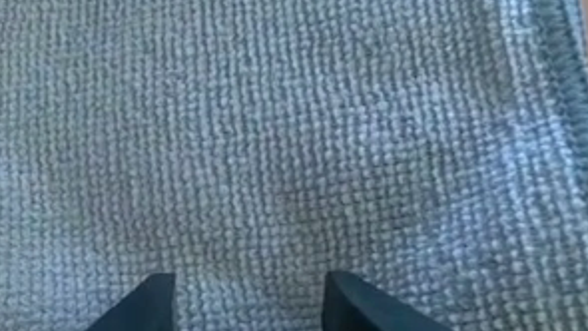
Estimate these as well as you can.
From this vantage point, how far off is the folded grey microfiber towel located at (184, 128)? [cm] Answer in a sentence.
The estimated depth of the folded grey microfiber towel located at (184, 128) from the camera is 12.4 cm.

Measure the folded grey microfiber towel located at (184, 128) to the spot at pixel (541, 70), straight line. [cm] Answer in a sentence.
A straight line from the folded grey microfiber towel located at (184, 128) to the spot at pixel (541, 70) would be 6.6 cm long.

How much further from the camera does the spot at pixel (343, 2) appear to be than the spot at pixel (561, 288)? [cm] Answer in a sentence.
The front-to-back separation from the spot at pixel (561, 288) back to the spot at pixel (343, 2) is 2.2 cm.

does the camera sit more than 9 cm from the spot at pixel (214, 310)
yes

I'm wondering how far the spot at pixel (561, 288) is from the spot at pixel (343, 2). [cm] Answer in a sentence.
The segment joining the spot at pixel (343, 2) and the spot at pixel (561, 288) has a length of 6.7 cm.

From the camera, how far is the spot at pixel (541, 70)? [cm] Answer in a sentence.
The spot at pixel (541, 70) appears at a camera distance of 12.5 cm.

